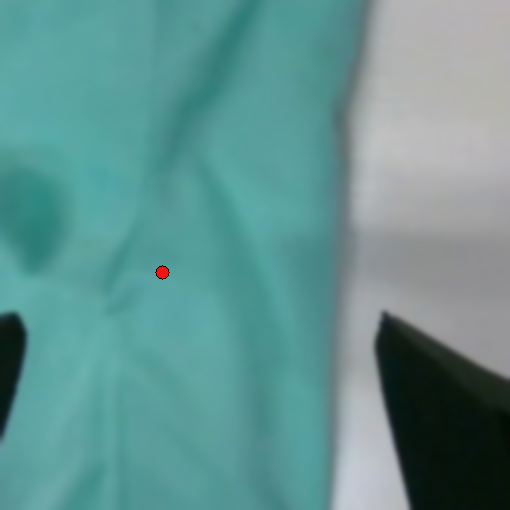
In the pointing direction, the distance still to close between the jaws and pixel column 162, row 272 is 11 centimeters.
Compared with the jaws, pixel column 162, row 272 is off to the left.
